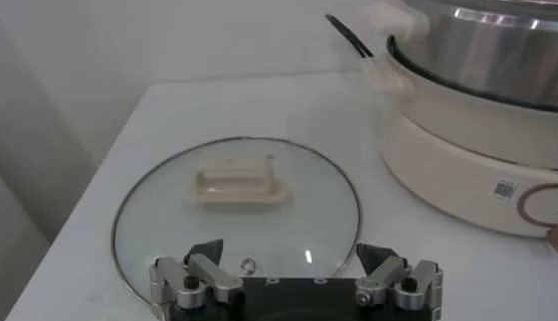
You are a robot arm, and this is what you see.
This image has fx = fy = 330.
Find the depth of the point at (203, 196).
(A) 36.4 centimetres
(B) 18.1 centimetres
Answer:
(A)
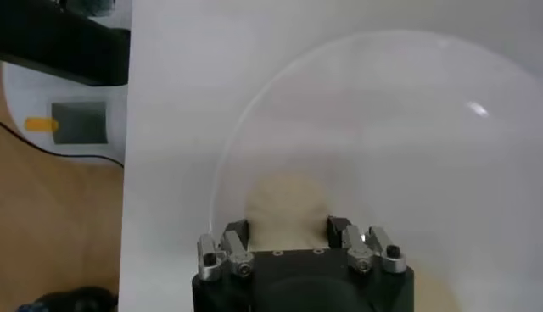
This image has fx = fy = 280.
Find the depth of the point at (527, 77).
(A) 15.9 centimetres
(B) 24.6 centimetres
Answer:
(B)
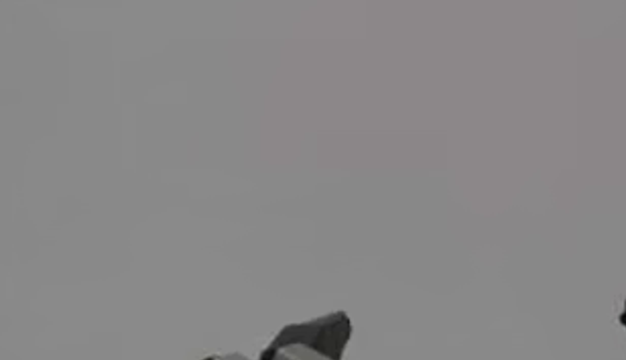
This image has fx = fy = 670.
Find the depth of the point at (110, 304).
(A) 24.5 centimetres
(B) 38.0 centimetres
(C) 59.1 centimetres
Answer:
(C)
